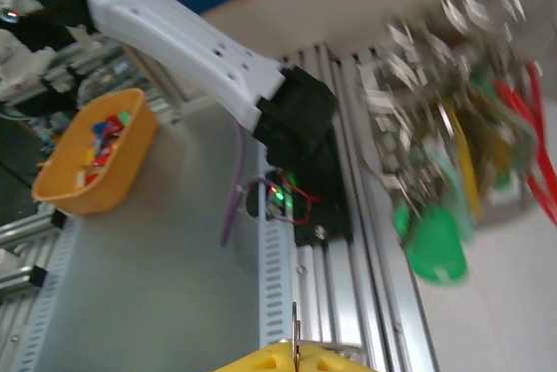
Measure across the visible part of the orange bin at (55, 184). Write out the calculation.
Actual size ≈ 24.9 cm
Edges: (66, 211), (140, 89)
Size in the image = √((140 − 66)² + (211 − 89)²) = 143 px
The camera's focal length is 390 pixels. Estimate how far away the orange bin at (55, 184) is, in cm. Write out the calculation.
Distance from the camera = focal length × actual size ÷ size in the image = 390 × 24.9 ÷ 143 = 67.9 cm
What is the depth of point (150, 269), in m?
0.54
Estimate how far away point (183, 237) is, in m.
0.55
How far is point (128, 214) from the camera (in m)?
0.63
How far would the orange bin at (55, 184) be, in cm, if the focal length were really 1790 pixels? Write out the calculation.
Distance from the camera = focal length × actual size ÷ size in the image = 1790 × 24.9 ÷ 143 = 311.7 cm
